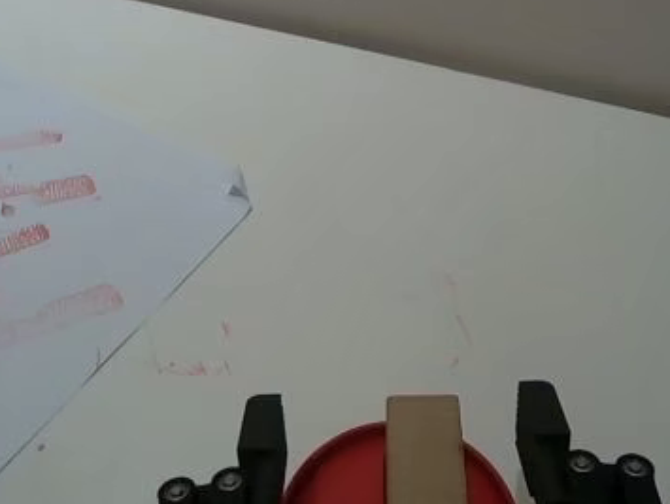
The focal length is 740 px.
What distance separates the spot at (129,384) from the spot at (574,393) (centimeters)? 14 cm.
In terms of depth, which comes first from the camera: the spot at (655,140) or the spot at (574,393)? The spot at (574,393).
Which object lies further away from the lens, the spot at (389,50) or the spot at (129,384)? The spot at (389,50).
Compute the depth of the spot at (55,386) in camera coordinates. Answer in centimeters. 24 cm.
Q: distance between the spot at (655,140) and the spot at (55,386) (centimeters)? 26 cm.
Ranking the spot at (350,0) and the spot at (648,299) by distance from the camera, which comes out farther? The spot at (350,0).
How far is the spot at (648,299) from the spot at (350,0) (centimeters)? 20 cm.
